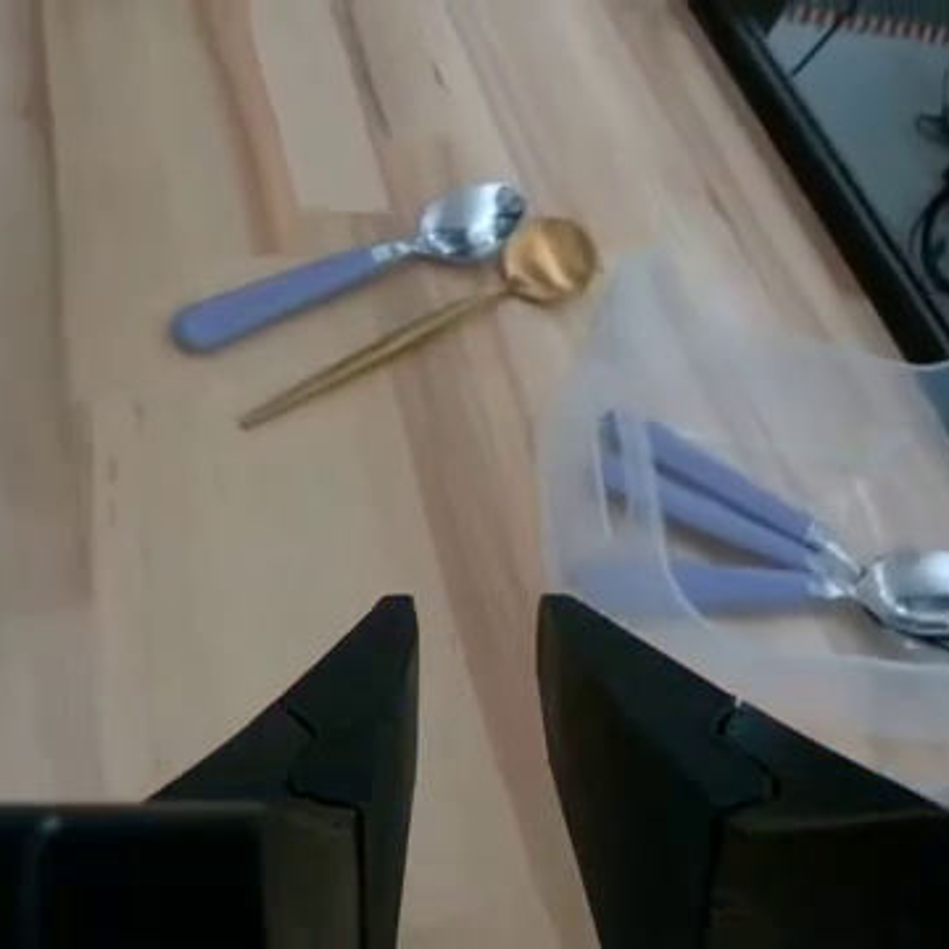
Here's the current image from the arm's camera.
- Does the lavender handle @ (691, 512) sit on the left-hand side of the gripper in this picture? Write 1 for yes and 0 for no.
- 0
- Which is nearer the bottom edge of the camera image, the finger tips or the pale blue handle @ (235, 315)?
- The finger tips are closer to the bottom edge than the pale blue handle @ (235, 315).
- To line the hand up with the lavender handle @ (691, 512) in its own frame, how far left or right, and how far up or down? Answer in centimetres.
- Move 9 centimetres right and 7 centimetres down.
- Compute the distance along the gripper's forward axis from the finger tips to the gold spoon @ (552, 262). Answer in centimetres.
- 27 centimetres.
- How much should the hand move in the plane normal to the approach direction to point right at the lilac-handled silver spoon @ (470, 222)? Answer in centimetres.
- Right: 1 centimetre, up: 3 centimetres.
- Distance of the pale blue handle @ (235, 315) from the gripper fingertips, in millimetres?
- 222 millimetres.
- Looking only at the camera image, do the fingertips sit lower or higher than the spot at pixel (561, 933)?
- In the camera image, the fingertips appear higher than the spot at pixel (561, 933).
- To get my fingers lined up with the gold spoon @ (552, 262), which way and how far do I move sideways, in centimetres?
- Right: 5 centimetres.
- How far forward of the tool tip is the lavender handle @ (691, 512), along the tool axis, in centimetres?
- 19 centimetres.
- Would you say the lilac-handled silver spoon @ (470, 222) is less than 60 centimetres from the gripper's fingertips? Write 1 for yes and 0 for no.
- 1
